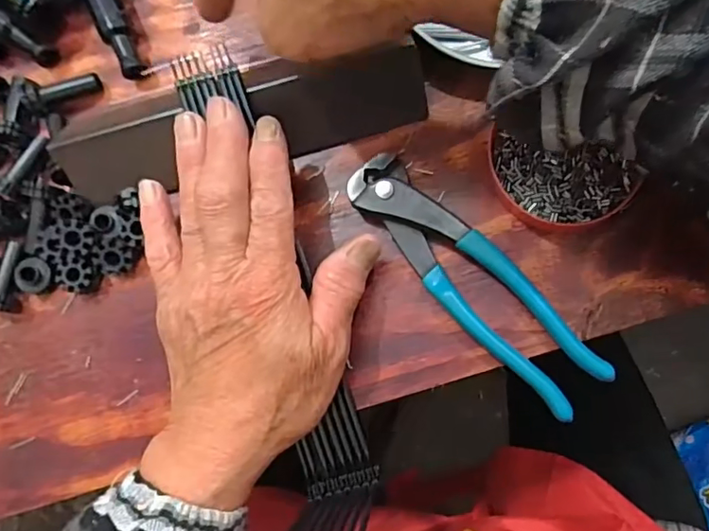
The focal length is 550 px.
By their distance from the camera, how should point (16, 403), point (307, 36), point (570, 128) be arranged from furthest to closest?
point (16, 403) > point (307, 36) > point (570, 128)

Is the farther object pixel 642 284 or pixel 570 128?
pixel 642 284

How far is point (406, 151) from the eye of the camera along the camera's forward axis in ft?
0.996

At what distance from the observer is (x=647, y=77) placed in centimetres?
16.9

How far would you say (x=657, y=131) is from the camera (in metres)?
0.187

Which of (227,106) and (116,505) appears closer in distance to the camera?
(116,505)

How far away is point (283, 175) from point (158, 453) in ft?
0.462

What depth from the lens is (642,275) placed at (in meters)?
0.267

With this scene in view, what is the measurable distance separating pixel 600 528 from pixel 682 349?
655mm

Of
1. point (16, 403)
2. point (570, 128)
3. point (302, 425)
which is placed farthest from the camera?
point (16, 403)

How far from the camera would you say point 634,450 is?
444mm

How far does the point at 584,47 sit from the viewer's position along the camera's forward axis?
6.70 inches

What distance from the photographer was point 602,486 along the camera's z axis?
0.402 meters

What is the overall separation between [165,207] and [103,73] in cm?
9.8

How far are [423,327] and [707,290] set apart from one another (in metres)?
0.151

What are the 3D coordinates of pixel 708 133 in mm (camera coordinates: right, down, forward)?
(121, -45, 174)

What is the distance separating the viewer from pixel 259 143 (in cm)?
28.1

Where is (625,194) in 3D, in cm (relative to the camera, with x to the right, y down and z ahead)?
(13.9, -3.7, 26.6)

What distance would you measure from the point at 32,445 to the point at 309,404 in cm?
16.1

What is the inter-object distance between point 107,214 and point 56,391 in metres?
0.099

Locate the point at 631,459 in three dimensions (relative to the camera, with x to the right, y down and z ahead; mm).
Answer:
(248, 173, 442)

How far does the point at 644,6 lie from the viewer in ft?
0.524

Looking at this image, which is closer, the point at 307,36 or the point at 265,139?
the point at 307,36
